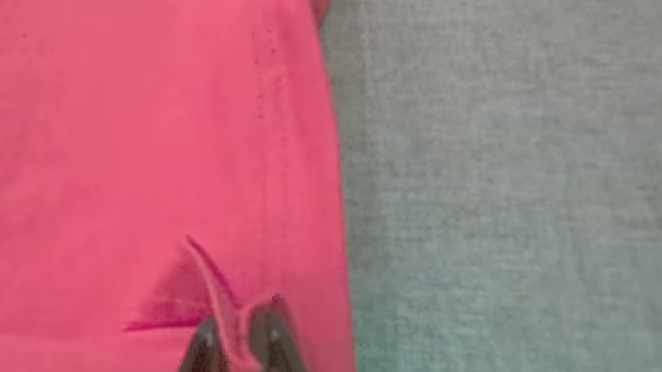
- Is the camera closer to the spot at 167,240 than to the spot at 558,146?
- yes
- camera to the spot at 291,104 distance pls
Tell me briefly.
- About 14.0 cm from the camera.
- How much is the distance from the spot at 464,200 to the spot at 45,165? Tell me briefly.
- About 9.9 cm apart.
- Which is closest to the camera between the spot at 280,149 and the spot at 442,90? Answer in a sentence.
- The spot at 280,149 is nearer.
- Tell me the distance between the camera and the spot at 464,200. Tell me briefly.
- Approximately 15.1 cm.
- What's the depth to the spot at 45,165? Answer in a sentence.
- The camera is 14.2 cm from the spot at 45,165.
